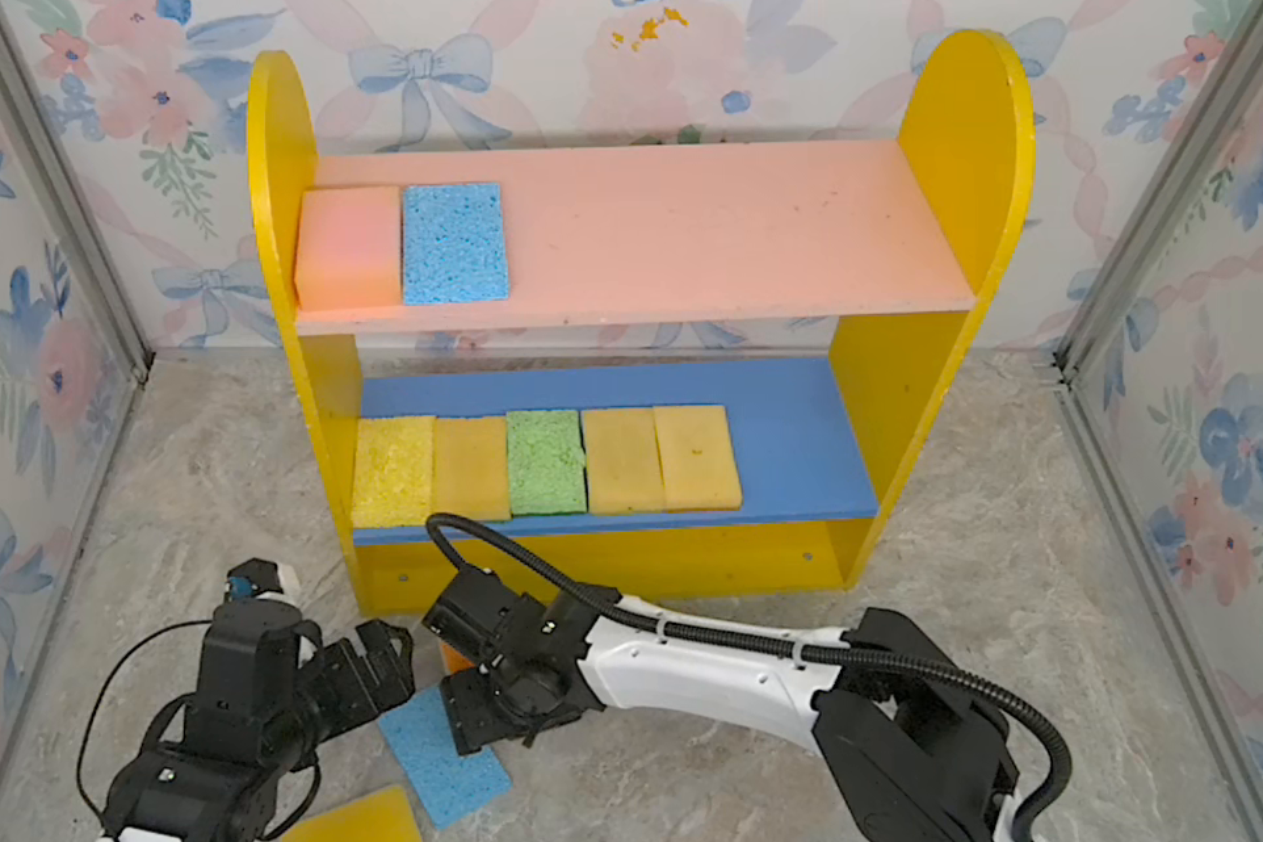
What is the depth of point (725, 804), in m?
0.88
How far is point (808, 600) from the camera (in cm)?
101.8
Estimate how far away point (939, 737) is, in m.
0.56
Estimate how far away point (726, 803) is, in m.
0.88
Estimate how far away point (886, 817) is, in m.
0.54
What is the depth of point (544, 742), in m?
0.92
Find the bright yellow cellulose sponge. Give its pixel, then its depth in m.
(393, 455), 0.931 m
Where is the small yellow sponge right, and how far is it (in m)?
(697, 461), 0.923 m
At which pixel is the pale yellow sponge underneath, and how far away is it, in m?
(625, 468), 0.919 m
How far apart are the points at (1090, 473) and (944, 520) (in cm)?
20.8
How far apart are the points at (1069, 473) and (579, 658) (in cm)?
75.3
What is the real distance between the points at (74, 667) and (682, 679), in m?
0.66
